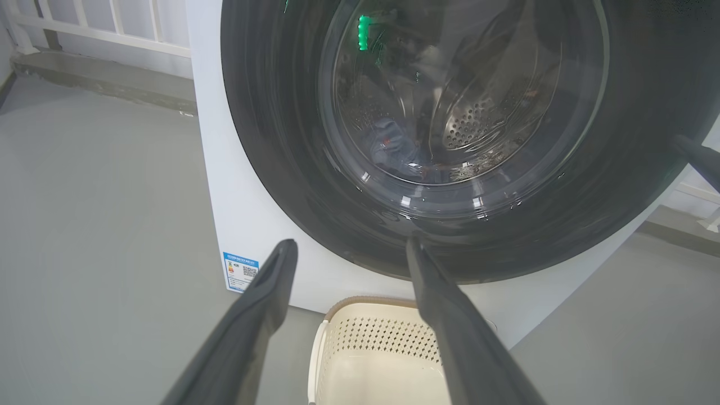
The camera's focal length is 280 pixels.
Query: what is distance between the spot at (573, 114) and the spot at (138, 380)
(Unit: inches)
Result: 26.4 inches
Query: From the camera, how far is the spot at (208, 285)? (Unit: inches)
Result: 21.3 inches
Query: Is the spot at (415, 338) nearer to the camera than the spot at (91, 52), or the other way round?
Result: the spot at (415, 338)
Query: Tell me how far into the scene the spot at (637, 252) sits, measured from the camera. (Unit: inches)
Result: 36.7 inches
